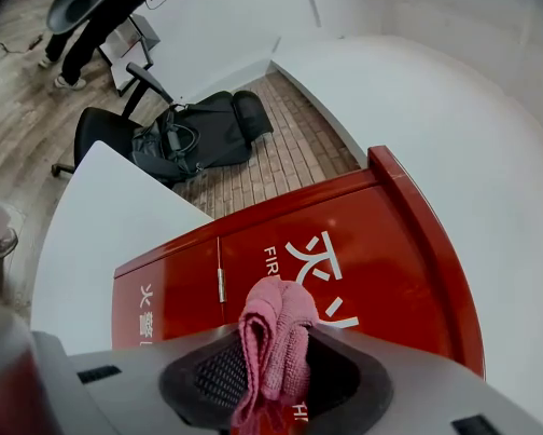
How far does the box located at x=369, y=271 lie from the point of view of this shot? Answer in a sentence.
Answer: I'd say 11.3 cm.
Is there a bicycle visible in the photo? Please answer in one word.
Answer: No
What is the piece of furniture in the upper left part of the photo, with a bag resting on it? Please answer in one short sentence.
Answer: It is a black office chair.
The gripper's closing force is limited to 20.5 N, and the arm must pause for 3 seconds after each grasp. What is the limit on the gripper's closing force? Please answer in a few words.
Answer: 20.5 N
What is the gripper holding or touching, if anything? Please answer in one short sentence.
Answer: The gripper is holding a pink cloth.
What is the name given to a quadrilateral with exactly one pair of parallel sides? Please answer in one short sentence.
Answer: It is called a trapezoid, or a trapezium in British English.
